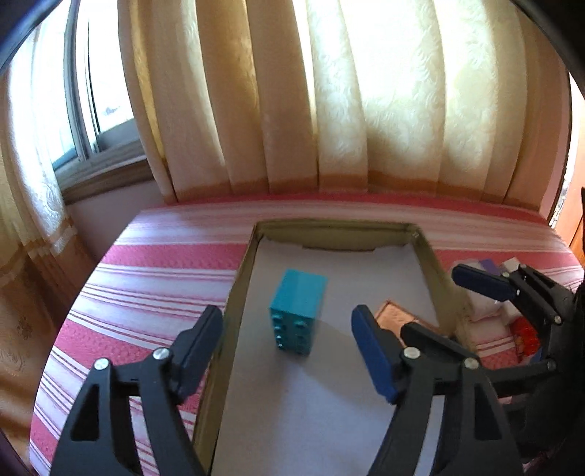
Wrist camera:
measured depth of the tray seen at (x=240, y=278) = 0.195 m
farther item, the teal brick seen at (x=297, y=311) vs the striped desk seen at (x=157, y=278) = The striped desk
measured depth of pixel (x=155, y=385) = 0.056 m
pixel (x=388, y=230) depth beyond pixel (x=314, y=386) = 0.093 m
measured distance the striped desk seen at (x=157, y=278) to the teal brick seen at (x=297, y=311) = 0.215 m
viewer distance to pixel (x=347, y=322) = 0.197 m
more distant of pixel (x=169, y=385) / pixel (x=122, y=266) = Pixel (x=122, y=266)
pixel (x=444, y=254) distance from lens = 0.261 m
